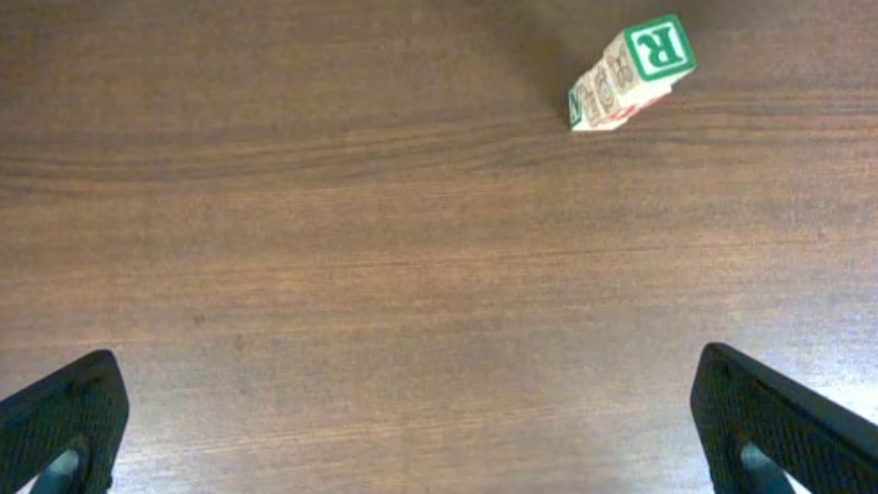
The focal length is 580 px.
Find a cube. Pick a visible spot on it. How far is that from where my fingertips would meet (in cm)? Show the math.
Where the fingertips would meet: at (408, 379), depth ~ 9.5 cm
Cube: at (648, 56), depth ~ 28.7 cm
Ahead = object depth - fingertip depth = 28.7 - 9.5 = 19.2 cm
Right of the fingertips ~ 11.7 cm
Down from the fingertips ~ -9.3 cm
Straight-line distance = sqrt(ahead**2 + right**2 + down**2) = sqrt(19.2**2 + 11.7**2 + (-9.3)**2) = 24.3 cm
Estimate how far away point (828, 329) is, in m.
0.384
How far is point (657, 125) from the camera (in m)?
0.405
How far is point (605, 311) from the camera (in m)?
0.387
